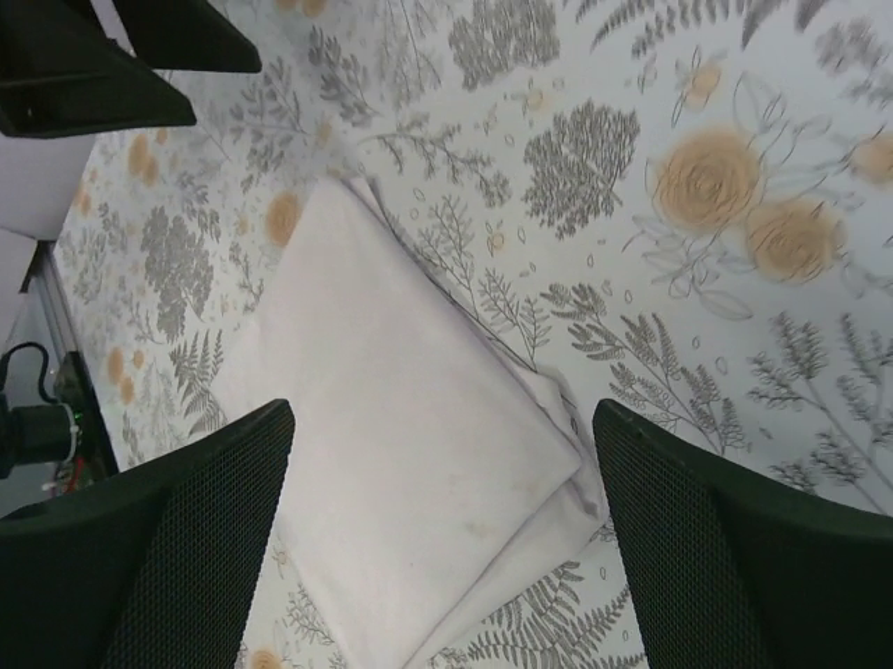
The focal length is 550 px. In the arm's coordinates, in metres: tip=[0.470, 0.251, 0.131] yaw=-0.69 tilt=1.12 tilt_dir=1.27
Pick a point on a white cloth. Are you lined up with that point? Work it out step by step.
White cloth: pixel (441, 487)
Going straight down, the gripper lands at: (608, 407)
Error right in the image ~ -0.082 m
Error up in the image ~ -0.040 m
Image right, in the arm's axes = (cos(yaw), sin(yaw)) = (cos(-0.69), sin(-0.69)) = (0.771, -0.637)
Image up, in the arm's axes = (-sin(yaw), cos(yaw)) = (0.637, 0.771)
Move = error right * image right + error up * image up = -0.082 * (0.771, -0.637) + (-0.040) * (0.637, 0.771) = (-0.089, 0.021) m
Goal = tip + move = (0.470, 0.251) + (-0.089, 0.021) = (0.381, 0.272) m
Distance to move = sqrt((-0.089)**2 + 0.021**2) = 0.091 m
Lined up (within 0.02 m)? 0.091 >= 0.02, so no
